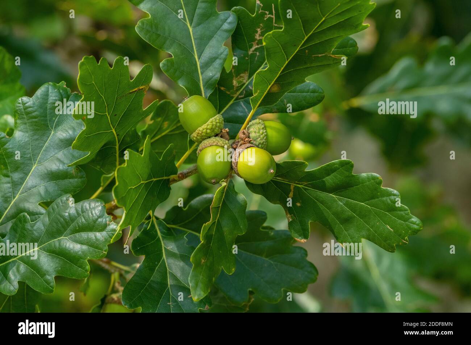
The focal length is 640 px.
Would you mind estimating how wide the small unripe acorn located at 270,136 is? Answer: Best guess: 1.4 cm.
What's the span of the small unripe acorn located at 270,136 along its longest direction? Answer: Roughly 2.1 cm.
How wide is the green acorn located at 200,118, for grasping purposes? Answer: Looks like 1.6 cm.
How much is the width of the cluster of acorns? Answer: 4.7 cm
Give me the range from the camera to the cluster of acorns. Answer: Roughly 28.7 cm.
